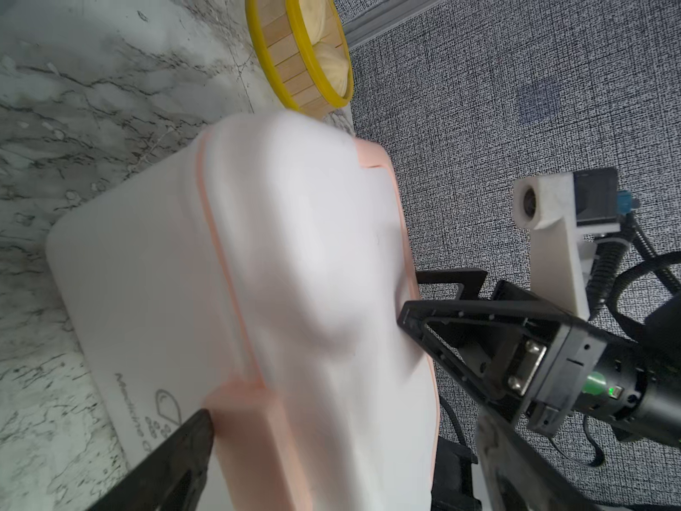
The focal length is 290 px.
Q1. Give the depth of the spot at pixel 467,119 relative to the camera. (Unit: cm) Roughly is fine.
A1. 60 cm

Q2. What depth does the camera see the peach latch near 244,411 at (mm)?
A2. 89 mm

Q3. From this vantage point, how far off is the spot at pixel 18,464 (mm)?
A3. 125 mm

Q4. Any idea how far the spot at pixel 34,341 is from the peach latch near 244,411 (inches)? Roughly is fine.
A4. 5 in

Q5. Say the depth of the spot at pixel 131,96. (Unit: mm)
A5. 196 mm

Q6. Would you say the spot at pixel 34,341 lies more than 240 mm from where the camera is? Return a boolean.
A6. false

